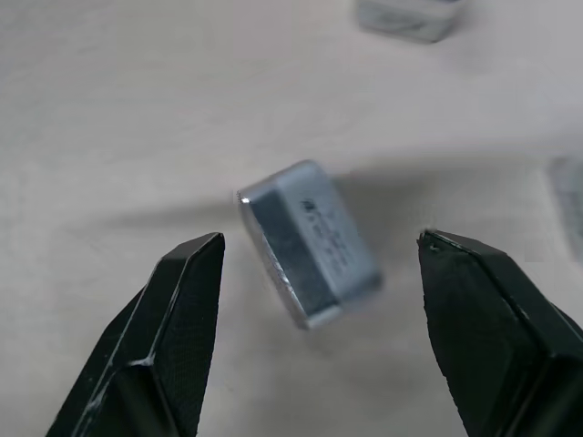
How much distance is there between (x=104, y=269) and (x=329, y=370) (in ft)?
0.277

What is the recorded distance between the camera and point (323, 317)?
0.095 m

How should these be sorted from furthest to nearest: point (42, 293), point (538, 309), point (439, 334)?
point (42, 293), point (439, 334), point (538, 309)

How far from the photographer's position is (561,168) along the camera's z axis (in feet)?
0.500

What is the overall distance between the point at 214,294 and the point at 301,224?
0.031m

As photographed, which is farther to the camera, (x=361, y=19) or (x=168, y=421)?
(x=361, y=19)

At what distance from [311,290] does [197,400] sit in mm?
39

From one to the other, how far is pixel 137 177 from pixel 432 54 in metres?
0.137

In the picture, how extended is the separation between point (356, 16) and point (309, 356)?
138 millimetres

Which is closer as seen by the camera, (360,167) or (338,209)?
(338,209)

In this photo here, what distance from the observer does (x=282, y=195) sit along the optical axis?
102mm

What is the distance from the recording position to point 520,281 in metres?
0.066

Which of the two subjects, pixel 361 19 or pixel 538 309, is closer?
pixel 538 309

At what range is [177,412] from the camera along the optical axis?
63 millimetres

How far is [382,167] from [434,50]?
6.4cm

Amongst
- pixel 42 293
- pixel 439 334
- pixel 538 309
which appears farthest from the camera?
pixel 42 293

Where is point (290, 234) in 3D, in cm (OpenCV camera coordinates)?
(0.1, 0.5, 9.9)

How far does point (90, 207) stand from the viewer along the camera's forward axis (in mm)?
132

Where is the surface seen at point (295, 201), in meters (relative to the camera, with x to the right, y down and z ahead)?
(0.002, -0.004, 0.102)

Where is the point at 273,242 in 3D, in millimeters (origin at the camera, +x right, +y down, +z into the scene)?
(-4, 7, 98)

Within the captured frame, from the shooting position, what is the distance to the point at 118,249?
128 mm

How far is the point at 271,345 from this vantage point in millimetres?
95

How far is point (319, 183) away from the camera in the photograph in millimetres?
104
